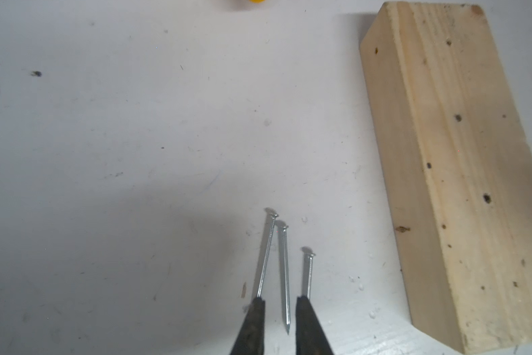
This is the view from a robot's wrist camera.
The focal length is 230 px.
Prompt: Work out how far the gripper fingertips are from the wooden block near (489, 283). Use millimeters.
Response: approx. 115 millimeters

